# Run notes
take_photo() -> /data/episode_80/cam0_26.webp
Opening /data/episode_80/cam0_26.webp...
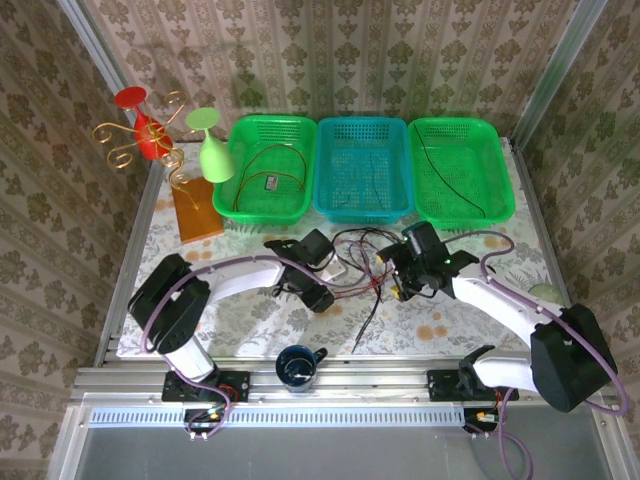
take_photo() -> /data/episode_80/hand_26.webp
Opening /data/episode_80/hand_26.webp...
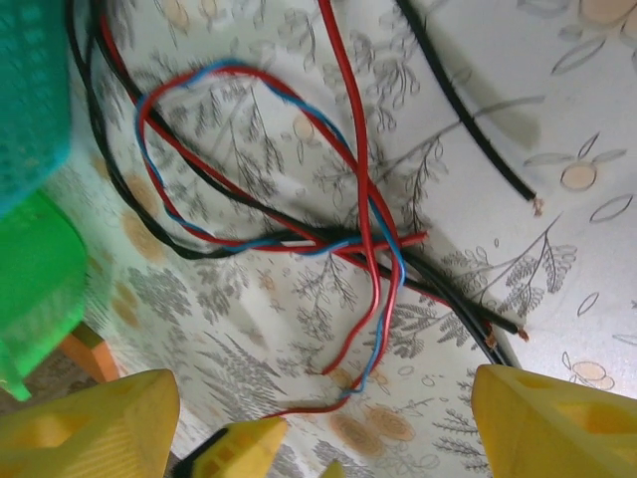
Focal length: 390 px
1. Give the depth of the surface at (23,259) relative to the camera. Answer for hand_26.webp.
Its depth is about 0.282 meters.
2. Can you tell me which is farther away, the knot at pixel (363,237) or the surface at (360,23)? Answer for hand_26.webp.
The knot at pixel (363,237) is further away.
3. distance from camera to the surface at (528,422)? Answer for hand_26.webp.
The surface at (528,422) sits about 0.072 meters away.
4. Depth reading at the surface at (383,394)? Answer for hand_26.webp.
Roughly 0.210 meters.
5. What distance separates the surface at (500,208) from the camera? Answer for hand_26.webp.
The depth is 0.121 meters.
